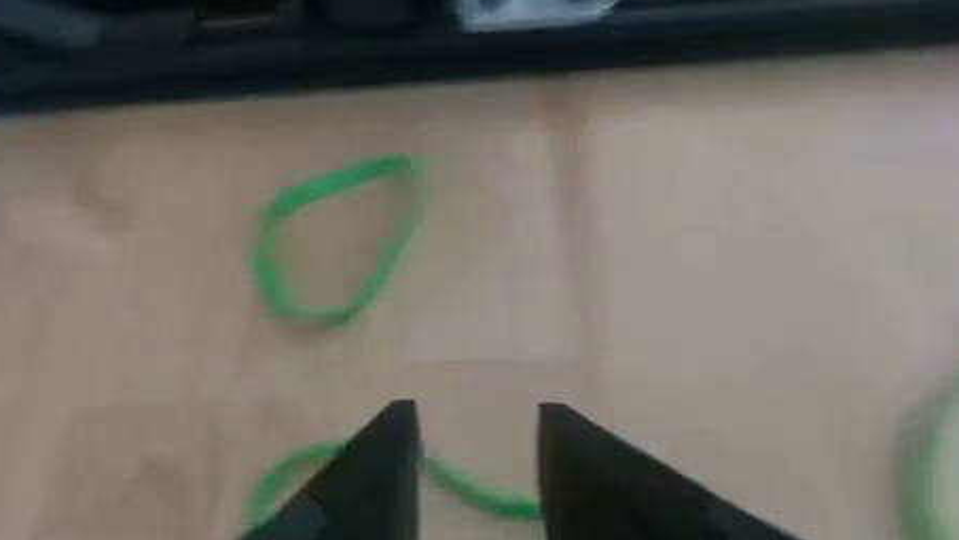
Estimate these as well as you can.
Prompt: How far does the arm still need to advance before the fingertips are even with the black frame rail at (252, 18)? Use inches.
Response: Roughly 7 inches ahead of the tips.

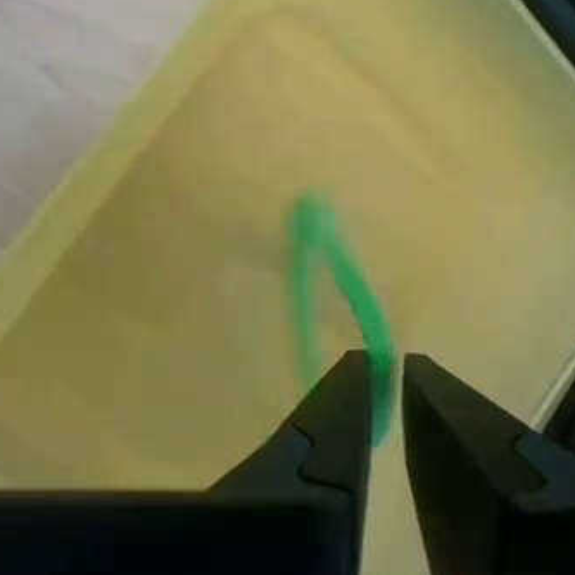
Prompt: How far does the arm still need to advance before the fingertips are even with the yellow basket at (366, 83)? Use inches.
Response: Roughly 4 inches ahead of the tips.

